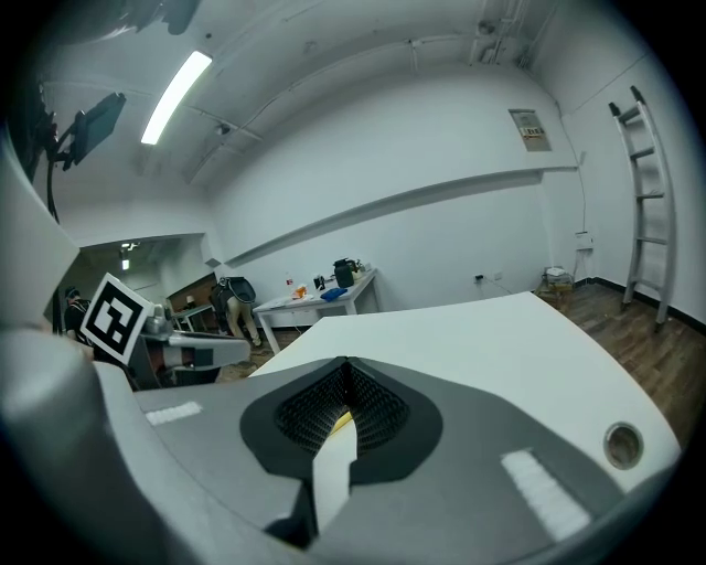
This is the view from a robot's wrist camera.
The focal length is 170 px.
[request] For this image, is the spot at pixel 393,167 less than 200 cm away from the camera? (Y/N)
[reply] Y
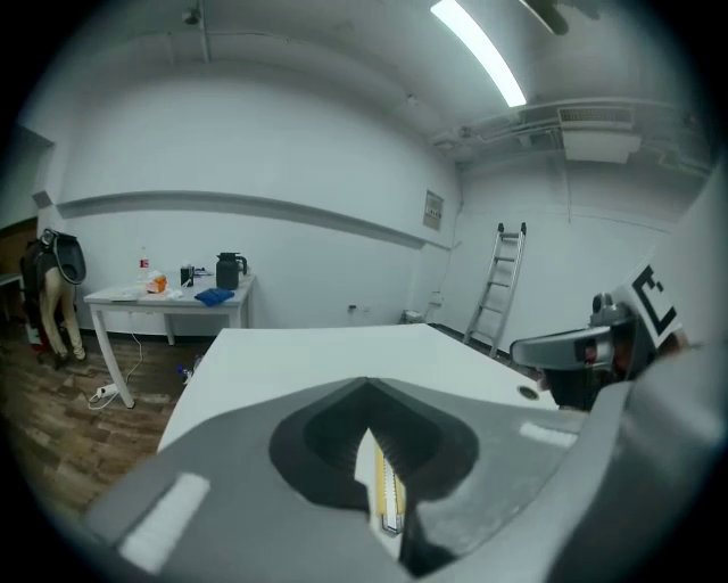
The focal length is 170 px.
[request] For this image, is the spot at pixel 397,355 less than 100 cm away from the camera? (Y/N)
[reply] Y
